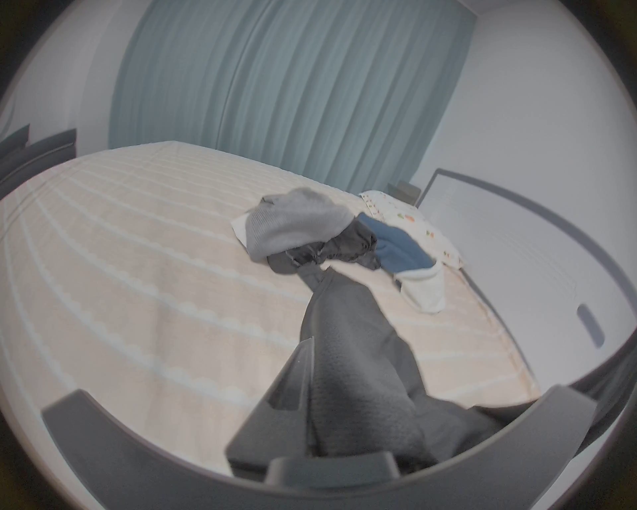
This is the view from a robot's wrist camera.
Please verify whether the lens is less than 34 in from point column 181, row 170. yes
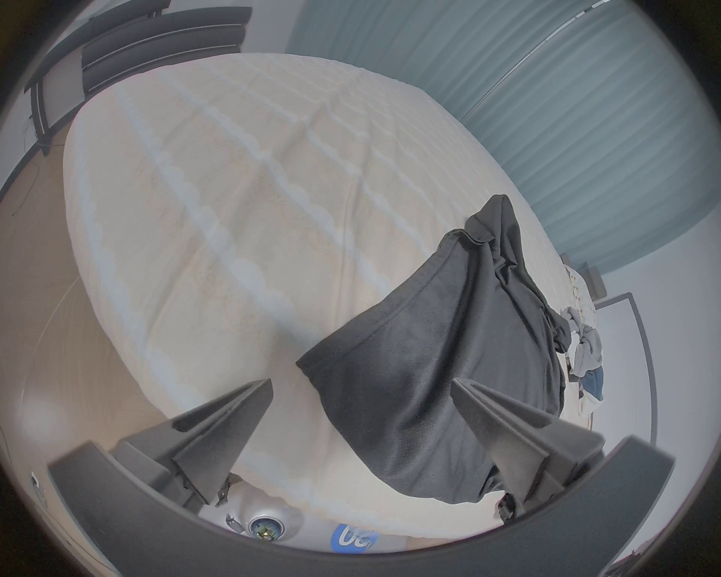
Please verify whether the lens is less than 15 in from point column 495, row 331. yes
